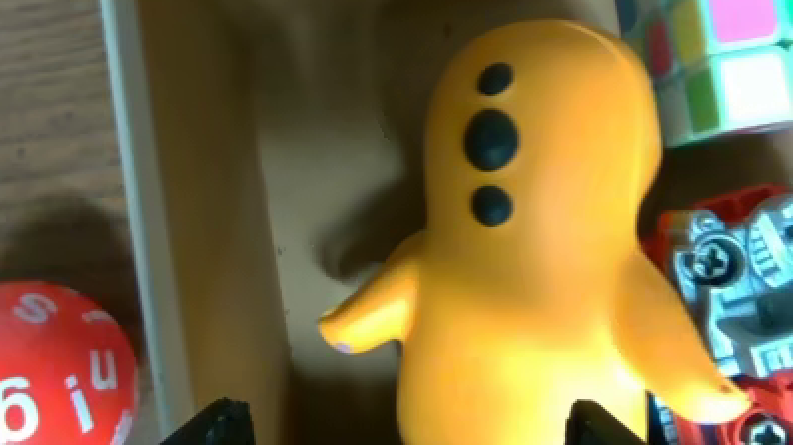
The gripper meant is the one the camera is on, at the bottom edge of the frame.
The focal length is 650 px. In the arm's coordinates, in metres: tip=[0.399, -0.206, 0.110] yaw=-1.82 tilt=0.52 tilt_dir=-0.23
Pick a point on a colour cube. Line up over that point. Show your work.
Colour cube: pixel (778, 2)
Where the gripper would land: (393, 365)
Error right in the picture ≈ 0.090 m
Error up in the picture ≈ 0.087 m
Picture right, in the arm's axes = (cos(yaw), sin(yaw)) = (cos(-1.82), sin(-1.82)) = (-0.247, -0.969)
Picture up, in the arm's axes = (-sin(yaw), cos(yaw)) = (0.969, -0.247)
Move = error right × picture right + error up × picture up = 0.090 × (-0.247, -0.969) + 0.087 × (0.969, -0.247) = (0.062, -0.109) m
Goal = tip + move = (0.399, -0.206) + (0.062, -0.109) = (0.461, -0.315) m
Distance to move = √(0.062² + (-0.109)²) = 0.125 m
Already lined up (within 0.02 m)? 0.125 ≥ 0.02, so no
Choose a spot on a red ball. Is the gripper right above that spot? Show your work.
Red ball: pixel (4, 412)
Where the gripper would land: (393, 365)
Error right in the picture ≈ -0.095 m
Error up in the picture ≈ -0.013 m
Picture right, in the arm's axes = (cos(yaw), sin(yaw)) = (cos(-1.82), sin(-1.82)) = (-0.247, -0.969)
Picture up, in the arm's axes = (-sin(yaw), cos(yaw)) = (0.969, -0.247)
Move = error right × picture right + error up × picture up = -0.095 × (-0.247, -0.969) + (-0.013) × (0.969, -0.247) = (0.011, 0.095) m
Goal = tip + move = (0.399, -0.206) + (0.011, 0.095) = (0.410, -0.111) m
Distance to move = √(0.011² + 0.095²) = 0.096 m
Lined up (within 0.02 m)? 0.096 ≥ 0.02, so no
